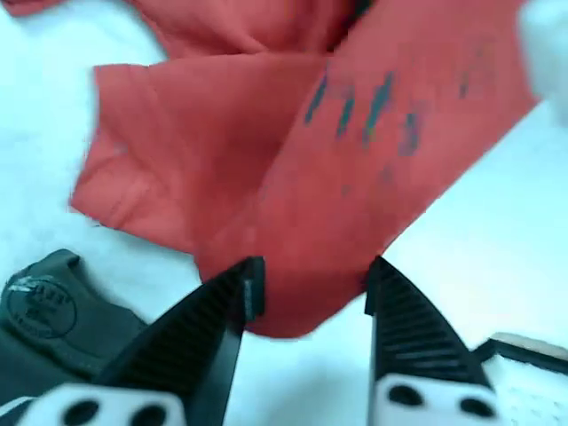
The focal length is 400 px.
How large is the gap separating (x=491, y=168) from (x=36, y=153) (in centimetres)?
19.3

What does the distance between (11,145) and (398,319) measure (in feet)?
0.573

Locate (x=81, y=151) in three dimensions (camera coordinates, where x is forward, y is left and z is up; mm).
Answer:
(174, 87, 26)

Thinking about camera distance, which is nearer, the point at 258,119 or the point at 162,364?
the point at 162,364

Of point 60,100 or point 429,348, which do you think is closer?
point 429,348

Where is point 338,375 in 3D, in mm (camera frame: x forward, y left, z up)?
(205, -28, -84)

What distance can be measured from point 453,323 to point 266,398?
10.3 cm

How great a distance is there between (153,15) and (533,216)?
17.3 cm

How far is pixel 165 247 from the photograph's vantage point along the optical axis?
0.187m

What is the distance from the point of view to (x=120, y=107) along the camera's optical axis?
0.164 metres

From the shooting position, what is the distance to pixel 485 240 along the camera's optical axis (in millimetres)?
174

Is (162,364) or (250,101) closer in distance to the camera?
(162,364)

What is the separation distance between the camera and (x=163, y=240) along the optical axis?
0.184m

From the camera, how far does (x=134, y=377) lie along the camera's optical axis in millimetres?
81

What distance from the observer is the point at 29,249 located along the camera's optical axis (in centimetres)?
19.3

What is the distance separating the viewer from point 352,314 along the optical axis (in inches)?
7.57

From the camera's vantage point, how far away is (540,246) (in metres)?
0.173

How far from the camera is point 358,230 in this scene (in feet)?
0.413

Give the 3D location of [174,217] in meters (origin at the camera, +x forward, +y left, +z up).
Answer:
(0.181, 0.050, -0.003)

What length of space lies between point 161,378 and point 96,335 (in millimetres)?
101

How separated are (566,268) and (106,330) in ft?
0.655
